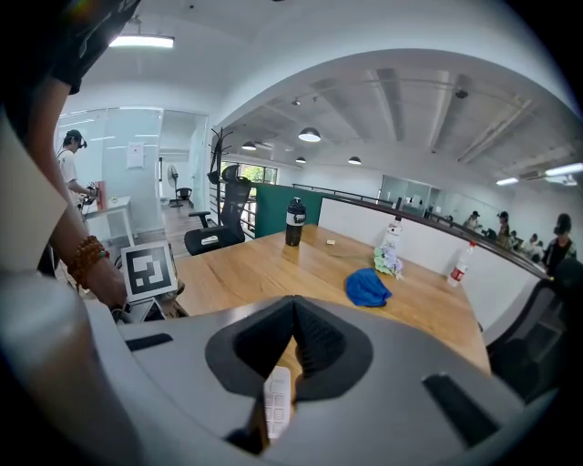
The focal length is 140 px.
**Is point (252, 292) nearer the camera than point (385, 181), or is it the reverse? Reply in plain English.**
Point (252, 292).

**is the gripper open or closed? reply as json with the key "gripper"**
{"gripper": "closed"}

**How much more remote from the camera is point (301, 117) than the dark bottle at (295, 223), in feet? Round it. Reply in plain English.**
The gap is 10 ft.

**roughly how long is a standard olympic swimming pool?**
50 metres

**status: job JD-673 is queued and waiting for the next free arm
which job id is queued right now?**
the queued job is JD-673.

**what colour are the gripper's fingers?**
black

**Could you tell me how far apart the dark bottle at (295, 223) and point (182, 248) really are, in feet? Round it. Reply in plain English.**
7 ft

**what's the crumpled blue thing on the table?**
a blue cloth

